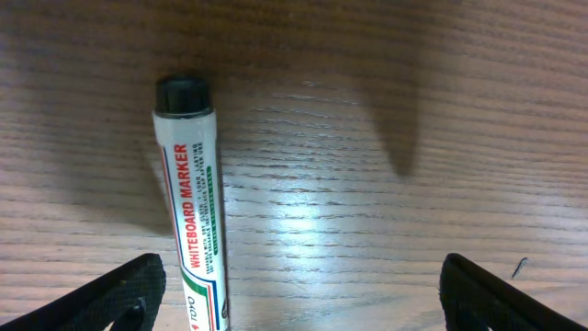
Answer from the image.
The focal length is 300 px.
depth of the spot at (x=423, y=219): 0.123 metres
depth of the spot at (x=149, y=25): 0.076 metres
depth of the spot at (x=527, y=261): 0.148 metres
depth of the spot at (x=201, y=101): 0.077 metres
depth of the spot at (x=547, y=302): 0.169 metres
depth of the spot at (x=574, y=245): 0.148 metres
